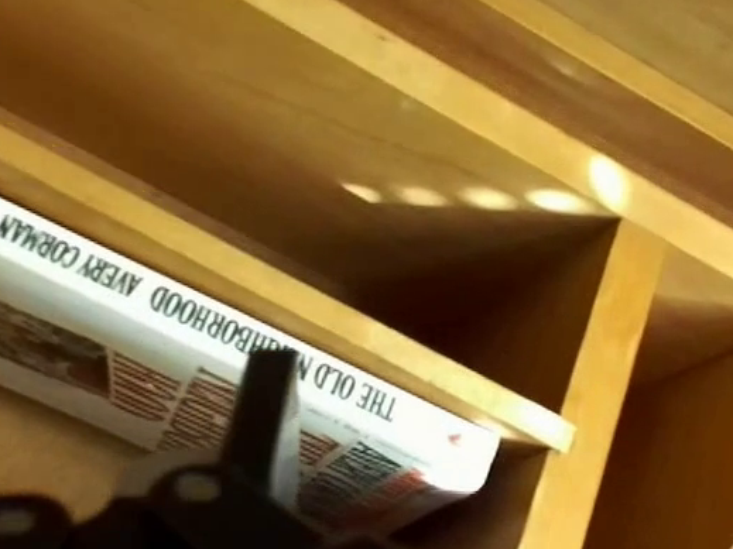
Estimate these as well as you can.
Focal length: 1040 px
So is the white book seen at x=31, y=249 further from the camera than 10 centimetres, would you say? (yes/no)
yes
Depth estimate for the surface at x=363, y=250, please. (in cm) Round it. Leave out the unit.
41
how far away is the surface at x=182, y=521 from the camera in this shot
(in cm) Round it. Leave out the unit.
11
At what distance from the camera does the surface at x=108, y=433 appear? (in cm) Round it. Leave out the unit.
39
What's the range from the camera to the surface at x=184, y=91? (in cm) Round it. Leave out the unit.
36
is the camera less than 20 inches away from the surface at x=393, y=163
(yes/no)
yes
